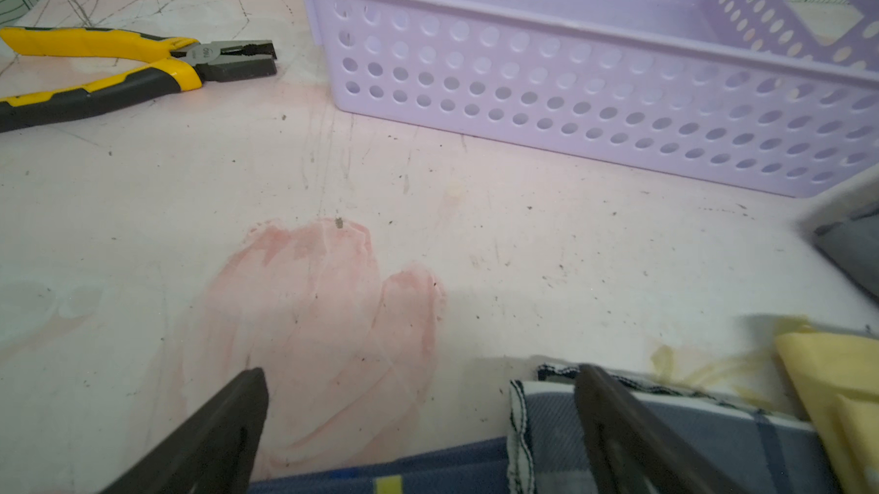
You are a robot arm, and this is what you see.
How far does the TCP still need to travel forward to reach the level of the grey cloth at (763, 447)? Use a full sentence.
Along the gripper's pointing direction, the grey cloth at (763, 447) lies ahead of the fingertips by 0.6 cm.

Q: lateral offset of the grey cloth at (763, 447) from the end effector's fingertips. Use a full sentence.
The sideways correction needed to align the end effector with the grey cloth at (763, 447) is 12.4 cm right.

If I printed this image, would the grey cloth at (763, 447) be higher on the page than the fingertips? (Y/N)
N.

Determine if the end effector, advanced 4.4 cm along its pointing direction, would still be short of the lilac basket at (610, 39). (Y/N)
Y

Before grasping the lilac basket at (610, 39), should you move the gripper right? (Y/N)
Y

